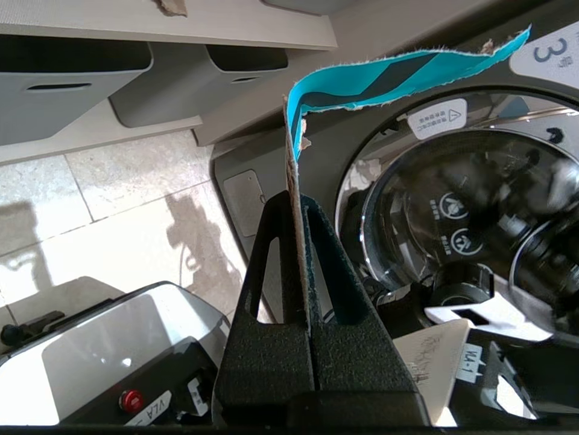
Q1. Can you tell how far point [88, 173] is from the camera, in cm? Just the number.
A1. 77.5

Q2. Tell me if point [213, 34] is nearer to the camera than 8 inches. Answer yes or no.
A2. No

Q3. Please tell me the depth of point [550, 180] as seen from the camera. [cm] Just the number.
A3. 67.2

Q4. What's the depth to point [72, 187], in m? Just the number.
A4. 0.740

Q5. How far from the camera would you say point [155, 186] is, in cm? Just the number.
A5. 90.9

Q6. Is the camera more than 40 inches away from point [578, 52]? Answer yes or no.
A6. No

